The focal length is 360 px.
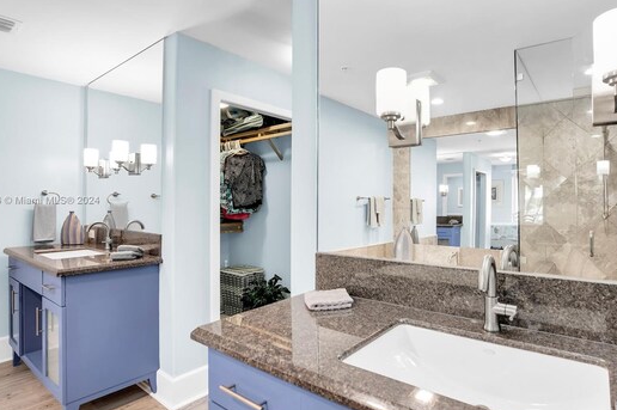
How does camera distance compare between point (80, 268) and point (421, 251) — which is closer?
point (421, 251)

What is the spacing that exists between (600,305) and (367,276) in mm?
697

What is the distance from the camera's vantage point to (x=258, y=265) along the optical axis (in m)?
3.93

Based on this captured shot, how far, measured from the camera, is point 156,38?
7.82 ft

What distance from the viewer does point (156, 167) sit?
2.57 m

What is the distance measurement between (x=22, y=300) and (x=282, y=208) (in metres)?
2.20

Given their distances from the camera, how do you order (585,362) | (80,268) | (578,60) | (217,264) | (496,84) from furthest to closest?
(217,264), (80,268), (496,84), (578,60), (585,362)

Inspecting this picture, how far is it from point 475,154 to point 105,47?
256 centimetres

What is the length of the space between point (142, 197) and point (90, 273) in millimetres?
726

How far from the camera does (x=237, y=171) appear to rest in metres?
3.69

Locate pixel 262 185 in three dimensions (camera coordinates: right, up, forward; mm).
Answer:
(-489, 211, 3905)

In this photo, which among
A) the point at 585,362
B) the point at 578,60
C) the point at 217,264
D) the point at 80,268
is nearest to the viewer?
the point at 585,362

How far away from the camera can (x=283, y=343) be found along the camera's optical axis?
92cm

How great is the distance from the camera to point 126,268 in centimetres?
230

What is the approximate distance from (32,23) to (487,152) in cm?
266

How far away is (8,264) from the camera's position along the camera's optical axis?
2970 mm

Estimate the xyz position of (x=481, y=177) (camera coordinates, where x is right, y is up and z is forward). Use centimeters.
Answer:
(56, 9, 111)

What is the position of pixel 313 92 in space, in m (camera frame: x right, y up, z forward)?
(0.03, 0.49, 1.54)

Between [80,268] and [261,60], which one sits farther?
[261,60]

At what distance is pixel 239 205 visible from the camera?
371 centimetres

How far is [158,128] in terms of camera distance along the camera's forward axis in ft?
8.33

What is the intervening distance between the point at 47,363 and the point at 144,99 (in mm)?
1871

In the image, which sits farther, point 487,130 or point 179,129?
point 179,129
